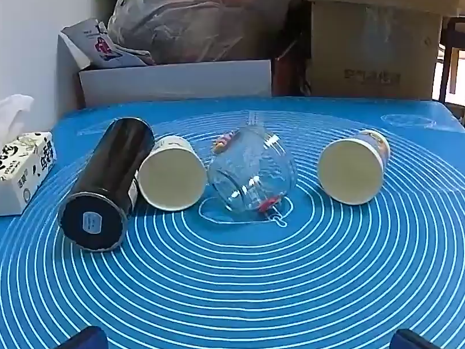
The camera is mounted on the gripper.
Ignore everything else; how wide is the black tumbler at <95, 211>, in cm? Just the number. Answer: 5.9
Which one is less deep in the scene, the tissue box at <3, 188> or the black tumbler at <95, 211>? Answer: black tumbler
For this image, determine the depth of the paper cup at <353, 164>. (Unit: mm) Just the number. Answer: 421
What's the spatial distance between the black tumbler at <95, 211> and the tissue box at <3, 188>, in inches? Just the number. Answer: 6.1
